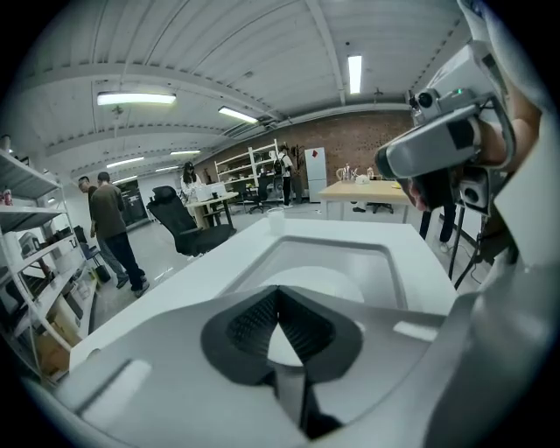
### Estimate the distance between the camera and pixel (395, 233). [m] Reply in plain English.
Pixel (395, 233) appears at a camera distance of 0.287 m.

### closer to camera: pixel (387, 296) or pixel (386, 252)? Reply in plain English.
Pixel (387, 296) and pixel (386, 252) differ in depth, and the closer of them is pixel (387, 296).

### How far off is pixel (372, 144) from whoever took this picture in m? Reply in plain English.
The distance from the camera to pixel (372, 144) is 2.715 m.

### For this image, determine the depth of pixel (248, 186). [m] Reply in plain English.
The camera is separated from pixel (248, 186) by 3.949 m.

### How far away from the viewer does pixel (196, 266) sit in m? Reply in plain English.
The estimated depth of pixel (196, 266) from the camera is 0.285 m.

### Not the pixel distance, the real one: how far is pixel (395, 233) from pixel (387, 296) in m? Reply in plain English.
Pixel (395, 233) and pixel (387, 296) sit about 0.242 m from each other.

